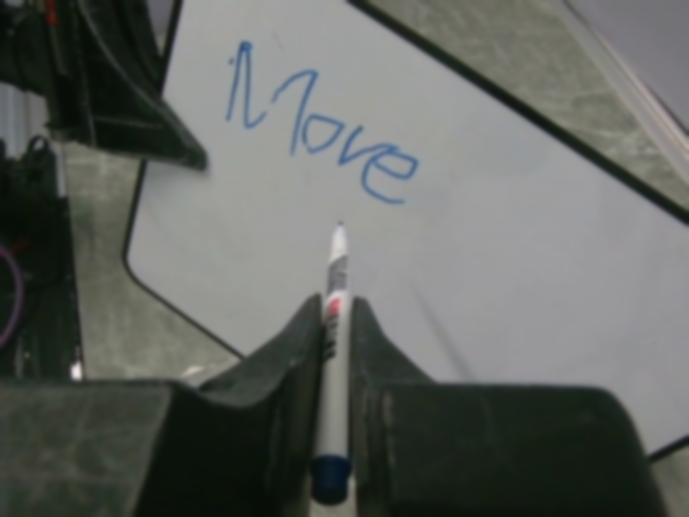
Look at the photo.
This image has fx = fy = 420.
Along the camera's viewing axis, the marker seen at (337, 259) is 0.177 m out.
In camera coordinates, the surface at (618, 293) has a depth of 0.244 m.
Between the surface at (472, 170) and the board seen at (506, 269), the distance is 0.065 m.
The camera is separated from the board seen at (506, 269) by 0.262 m.
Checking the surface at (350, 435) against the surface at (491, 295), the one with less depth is the surface at (350, 435).
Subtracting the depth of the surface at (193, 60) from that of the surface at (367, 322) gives -0.163 m.
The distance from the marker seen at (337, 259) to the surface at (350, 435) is 0.089 m.
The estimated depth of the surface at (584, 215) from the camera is 0.235 m.
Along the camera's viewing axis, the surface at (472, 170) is 0.248 m out.
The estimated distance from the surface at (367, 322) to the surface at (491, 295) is 0.174 m.
